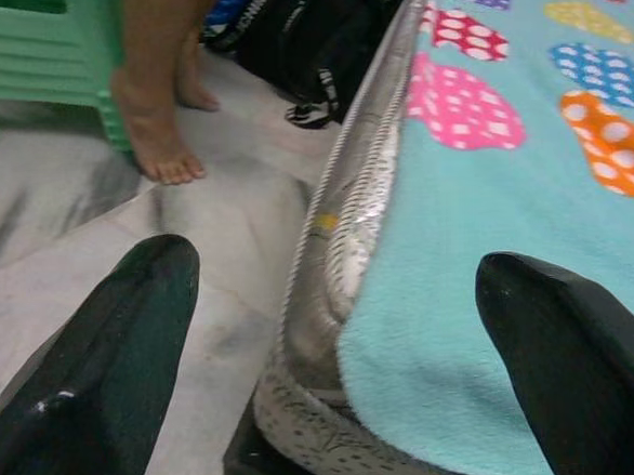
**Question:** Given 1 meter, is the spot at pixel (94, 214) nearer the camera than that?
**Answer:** yes

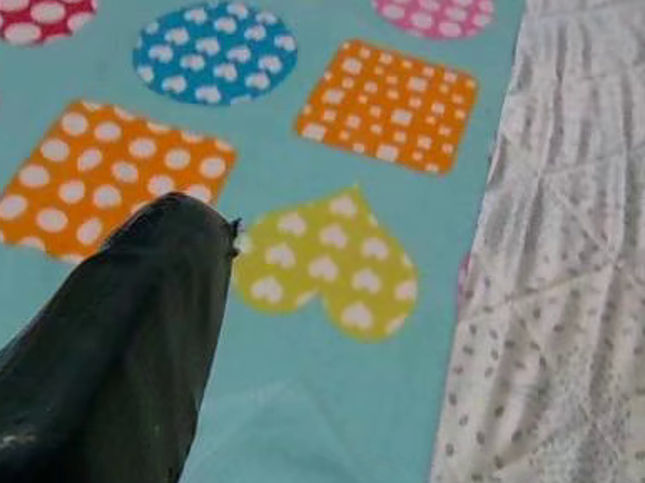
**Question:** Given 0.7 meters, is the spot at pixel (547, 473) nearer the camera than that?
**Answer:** yes

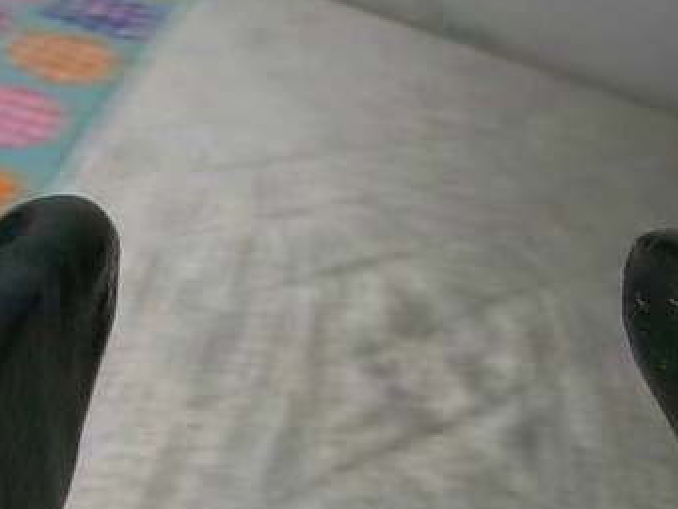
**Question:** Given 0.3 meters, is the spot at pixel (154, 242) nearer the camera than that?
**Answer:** no

